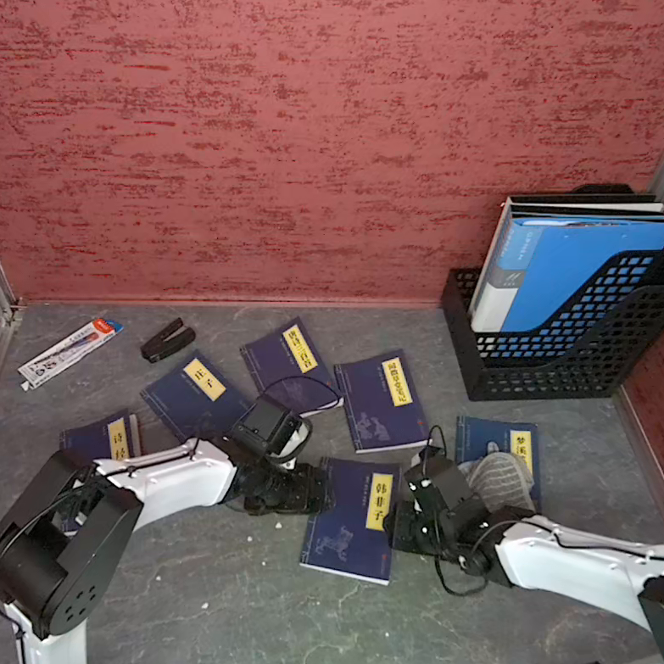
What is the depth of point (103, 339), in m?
1.164
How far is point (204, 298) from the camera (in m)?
1.268
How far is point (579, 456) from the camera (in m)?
1.025
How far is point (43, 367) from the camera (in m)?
1.119
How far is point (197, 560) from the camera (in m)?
0.908
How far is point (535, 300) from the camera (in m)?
1.022
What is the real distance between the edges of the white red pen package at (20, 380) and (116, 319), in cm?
20.6
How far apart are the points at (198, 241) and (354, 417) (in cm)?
43.5
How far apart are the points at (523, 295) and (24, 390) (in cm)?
87.2
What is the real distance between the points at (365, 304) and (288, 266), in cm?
18.9
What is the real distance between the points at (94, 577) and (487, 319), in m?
0.797
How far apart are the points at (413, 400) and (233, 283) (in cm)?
42.8
